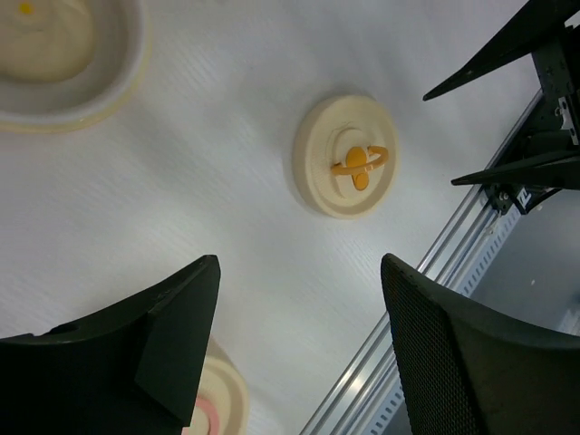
<question>How far ahead of the fingertips, along the gripper's axis, is the open cream bowl near (113, 86)? No need to be exact.</question>
<answer>Roughly 4 in</answer>
<question>Does the open cream bowl near (113, 86) lie left or right of the jaws?</question>
<answer>Left</answer>
